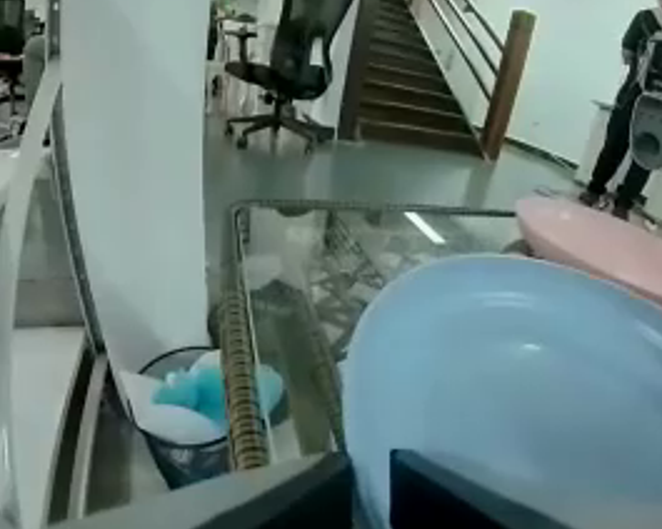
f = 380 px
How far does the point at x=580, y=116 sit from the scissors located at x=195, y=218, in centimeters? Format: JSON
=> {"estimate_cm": null}
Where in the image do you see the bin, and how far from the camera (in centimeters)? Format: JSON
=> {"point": [198, 405], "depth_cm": 59.1}
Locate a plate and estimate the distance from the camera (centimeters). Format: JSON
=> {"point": [603, 378], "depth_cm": 14.1}
